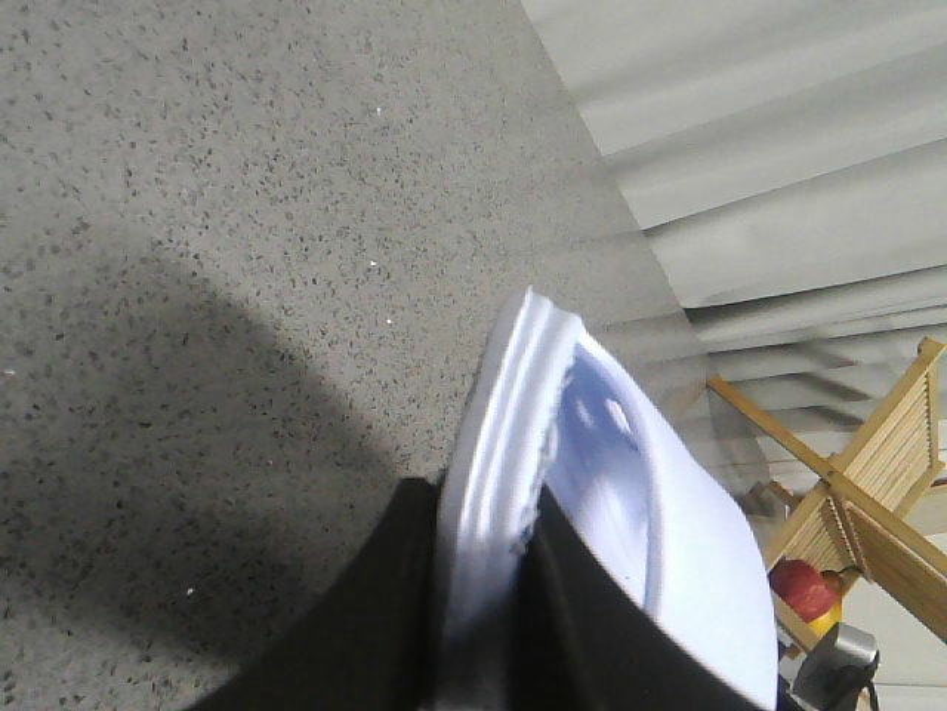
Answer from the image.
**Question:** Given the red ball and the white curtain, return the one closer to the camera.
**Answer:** The white curtain.

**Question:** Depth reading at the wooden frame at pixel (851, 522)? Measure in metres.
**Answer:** 0.904 m.

